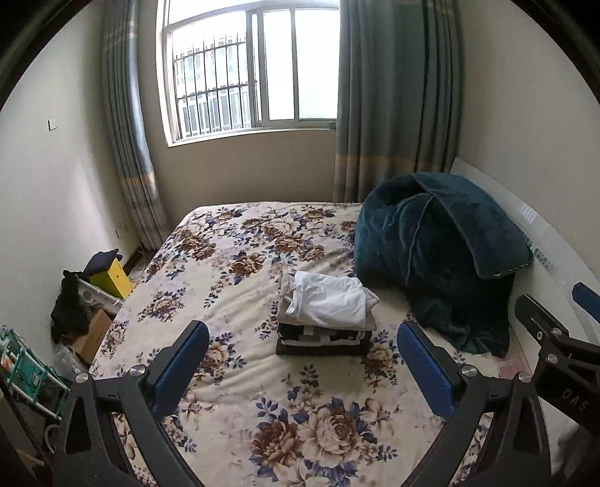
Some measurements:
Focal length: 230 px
The depth of the heaped dark teal blanket at pixel (435, 254) is 826 millimetres.
In camera coordinates, the white garment at pixel (330, 301) has a depth of 673 millimetres.
The distance from the camera to the yellow box at pixel (110, 279) is 1249 millimetres.
Measured point to point, the floral bedspread at pixel (232, 262) and the white garment at pixel (330, 301) are 613 millimetres apart.
